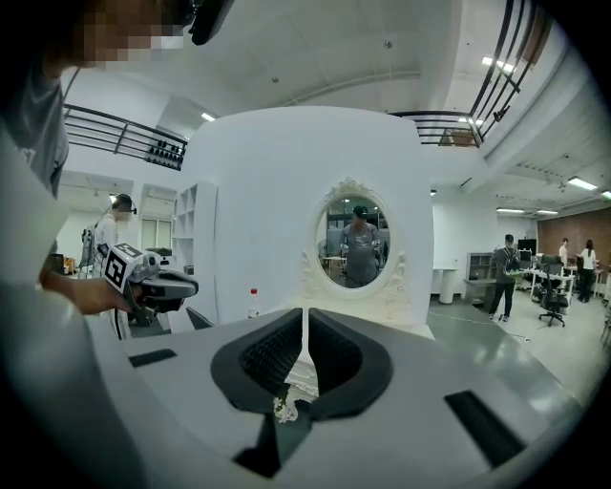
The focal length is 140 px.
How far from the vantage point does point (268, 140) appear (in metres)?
1.17

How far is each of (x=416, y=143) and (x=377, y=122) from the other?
29.1cm

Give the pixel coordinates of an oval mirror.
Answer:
[359,243]

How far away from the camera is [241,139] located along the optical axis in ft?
4.58

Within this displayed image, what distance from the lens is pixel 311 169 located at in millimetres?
931

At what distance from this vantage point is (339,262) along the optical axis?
2.878 ft

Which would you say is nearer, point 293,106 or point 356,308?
point 356,308

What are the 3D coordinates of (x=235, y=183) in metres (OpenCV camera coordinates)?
(-0.737, -0.597, 1.366)

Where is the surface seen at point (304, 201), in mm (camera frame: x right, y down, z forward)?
(-12, -262, 951)

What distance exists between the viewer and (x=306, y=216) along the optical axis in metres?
0.94

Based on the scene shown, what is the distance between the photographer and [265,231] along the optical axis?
111.4cm

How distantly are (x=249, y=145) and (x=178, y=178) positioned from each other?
263.7 cm

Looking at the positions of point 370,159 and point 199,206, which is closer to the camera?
point 370,159

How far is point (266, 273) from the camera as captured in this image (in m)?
1.10

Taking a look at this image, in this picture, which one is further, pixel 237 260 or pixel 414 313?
pixel 237 260

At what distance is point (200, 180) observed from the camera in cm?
136.9

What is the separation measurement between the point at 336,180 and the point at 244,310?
1.38m

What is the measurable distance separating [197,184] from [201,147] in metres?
1.38
